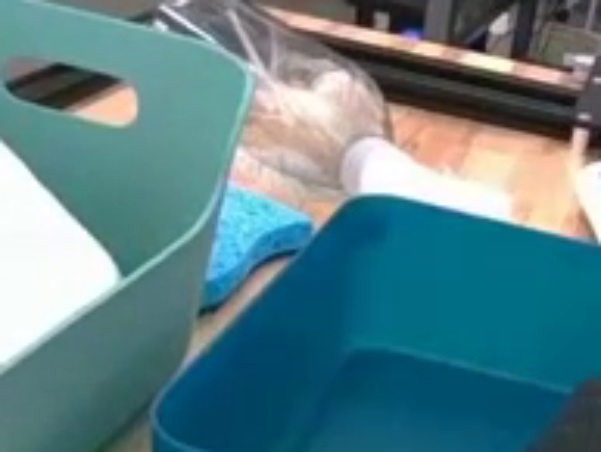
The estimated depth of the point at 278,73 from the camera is 23.3 inches.
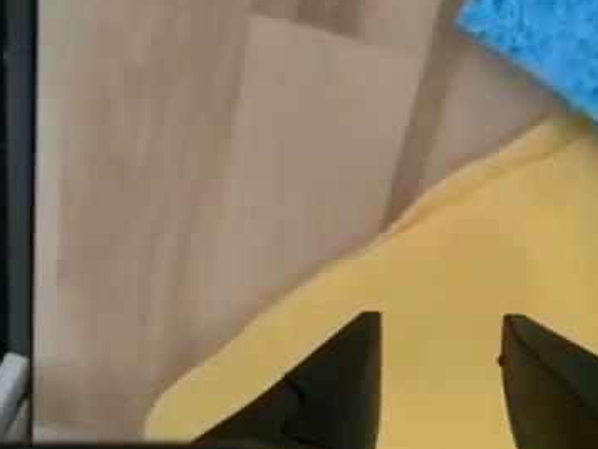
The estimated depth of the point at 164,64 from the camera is 5.7 inches.
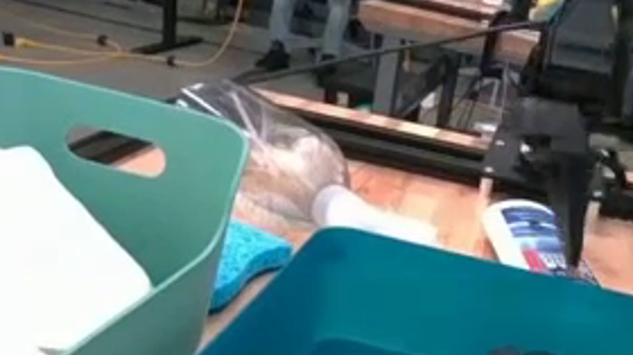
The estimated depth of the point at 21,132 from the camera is 17.4 inches.
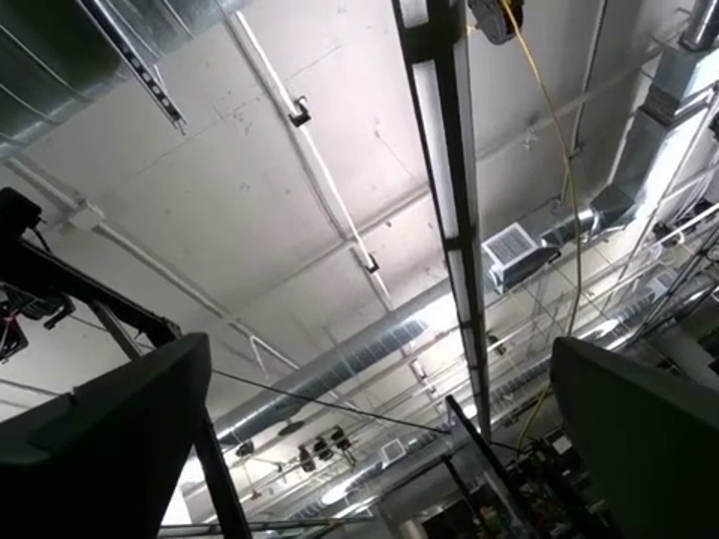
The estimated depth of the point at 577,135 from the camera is 143.1 inches.
